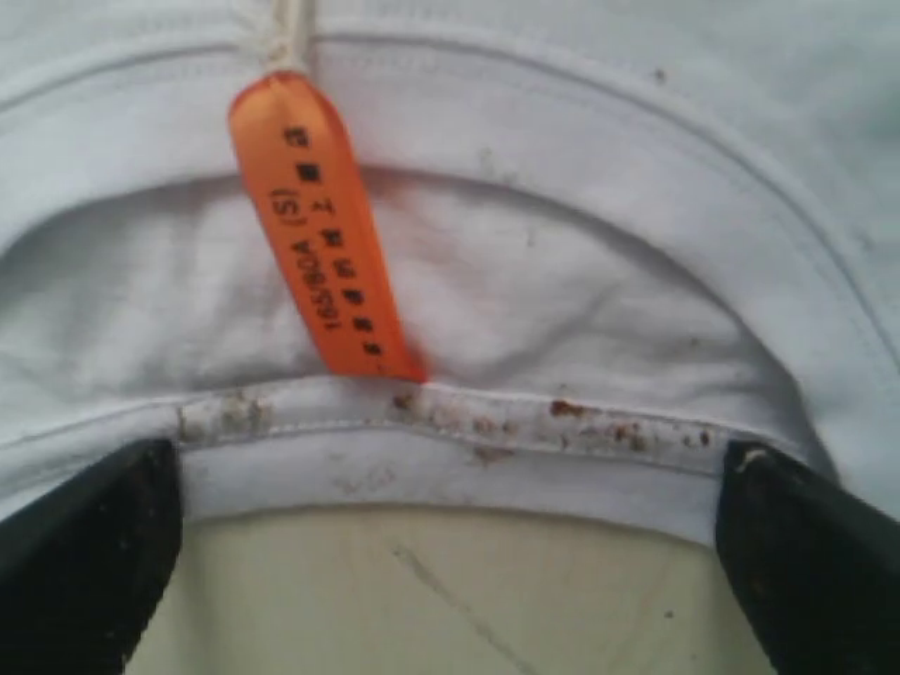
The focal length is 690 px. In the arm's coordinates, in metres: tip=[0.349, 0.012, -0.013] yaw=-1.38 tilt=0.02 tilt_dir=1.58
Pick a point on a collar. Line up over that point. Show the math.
Collar: pixel (464, 436)
Spot straight below the gripper: (457, 487)
Offset right in the image ≈ 0.001 m
Offset up in the image ≈ 0.012 m
Image right, in the arm's axes = (cos(yaw), sin(yaw)) = (cos(-1.38), sin(-1.38)) = (0.190, -0.982)
Image up, in the arm's axes = (-sin(yaw), cos(yaw)) = (0.982, 0.190)
Move = offset right × image right + offset up × image up = 0.001 × (0.190, -0.982) + 0.012 × (0.982, 0.190) = (0.012, 0.001) m
New position = tip + move = (0.349, 0.012) + (0.012, 0.001) = (0.361, 0.013) m
Distance to move = √(0.012² + 0.001²) = 0.012 m
Lined up already (within 0.02 m)? 0.012 < 0.02, so yes
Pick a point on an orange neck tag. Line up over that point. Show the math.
Orange neck tag: pixel (317, 224)
Spot straight below the gripper: (457, 487)
Offset right in the image ≈ -0.020 m
Offset up in the image ≈ 0.049 m
Image right, in the arm's axes = (cos(yaw), sin(yaw)) = (cos(-1.38), sin(-1.38)) = (0.190, -0.982)
Image up, in the arm's axes = (-sin(yaw), cos(yaw)) = (0.982, 0.190)
Move = offset right × image right + offset up × image up = -0.020 × (0.190, -0.982) + 0.049 × (0.982, 0.190) = (0.044, 0.029) m
New position = tip + move = (0.349, 0.012) + (0.044, 0.029) = (0.393, 0.041) m
Distance to move = √(0.044² + 0.029²) = 0.053 m
Lined up already (within 0.02 m)? 0.053 ≥ 0.02, so no
